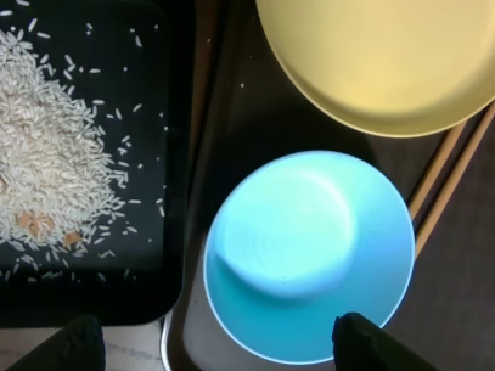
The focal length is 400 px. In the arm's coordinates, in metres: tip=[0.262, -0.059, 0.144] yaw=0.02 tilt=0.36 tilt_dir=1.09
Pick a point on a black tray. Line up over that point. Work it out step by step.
Black tray: pixel (122, 1)
Where the gripper would land: (171, 218)
Offset right in the image: about -0.026 m
Offset up in the image: about 0.123 m
Image right, in the arm's axes = (cos(yaw), sin(yaw)) = (cos(0.02), sin(0.02)) = (1.000, 0.020)
Image up, in the arm's axes = (-sin(yaw), cos(yaw)) = (-0.020, 1.000)
Move = offset right * image right + offset up * image up = -0.026 * (1.000, 0.020) + 0.123 * (-0.020, 1.000) = (-0.028, 0.122) m
Goal = tip + move = (0.262, -0.059) + (-0.028, 0.122) = (0.234, 0.063) m
Length of the move = sqrt((-0.028)^2 + 0.122^2) = 0.125 m
Already lined up (within 0.02 m)? 0.125 >= 0.02, so no
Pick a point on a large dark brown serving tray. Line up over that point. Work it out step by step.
Large dark brown serving tray: pixel (484, 318)
Where the gripper would land: (171, 218)
Offset right in the image: about 0.233 m
Offset up in the image: about -0.085 m
Image right, in the arm's axes = (cos(yaw), sin(yaw)) = (cos(0.02), sin(0.02)) = (1.000, 0.020)
Image up, in the arm's axes = (-sin(yaw), cos(yaw)) = (-0.020, 1.000)
Move = offset right * image right + offset up * image up = 0.233 * (1.000, 0.020) + (-0.085) * (-0.020, 1.000) = (0.235, -0.080) m
Goal = tip + move = (0.262, -0.059) + (0.235, -0.080) = (0.497, -0.139) m
Length of the move = sqrt(0.235^2 + (-0.080)^2) = 0.248 m
Already lined up (within 0.02 m)? 0.248 >= 0.02, so no
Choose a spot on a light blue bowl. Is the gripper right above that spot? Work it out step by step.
Light blue bowl: pixel (311, 242)
Where the gripper would land: (171, 218)
Offset right in the image: about 0.093 m
Offset up in the image: about -0.020 m
Image right, in the arm's axes = (cos(yaw), sin(yaw)) = (cos(0.02), sin(0.02)) = (1.000, 0.020)
Image up, in the arm's axes = (-sin(yaw), cos(yaw)) = (-0.020, 1.000)
Move = offset right * image right + offset up * image up = 0.093 * (1.000, 0.020) + (-0.020) * (-0.020, 1.000) = (0.093, -0.018) m
Goal = tip + move = (0.262, -0.059) + (0.093, -0.018) = (0.355, -0.077) m
Length of the move = sqrt(0.093^2 + (-0.018)^2) = 0.095 m
Lined up (within 0.02 m)? 0.095 >= 0.02, so no
